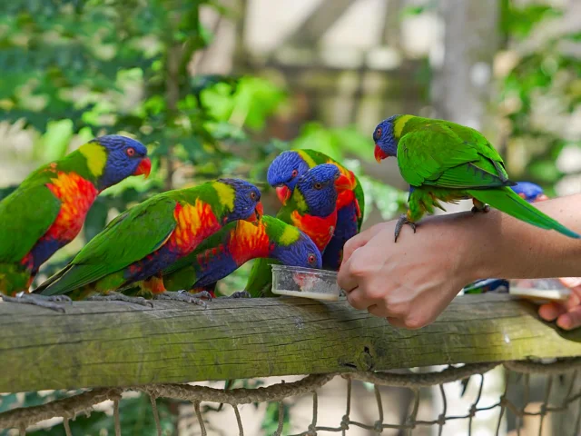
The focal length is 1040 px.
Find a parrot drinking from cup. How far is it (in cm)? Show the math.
Location: (154, 241)
Edges: (34, 292), (254, 186)
Apparent span = sqrt((254 - 34)**2 + (292 - 186)**2) = 244 px
True span ~ 22.7 cm
Distance = focal length * true span / apparent span = 1040 * 22.7 / 244 = 96.8 cm
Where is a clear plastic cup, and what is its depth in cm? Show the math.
Location: (305, 282)
Edges: (272, 277), (339, 288)
Apparent span = sqrt((339 - 272)**2 + (288 - 277)**2) = 68 px
True span ~ 6.3 cm
Distance = focal length * true span / apparent span = 1040 * 6.3 / 68 = 96.4 cm
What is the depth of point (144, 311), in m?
0.848
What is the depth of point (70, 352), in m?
0.783
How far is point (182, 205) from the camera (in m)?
0.984
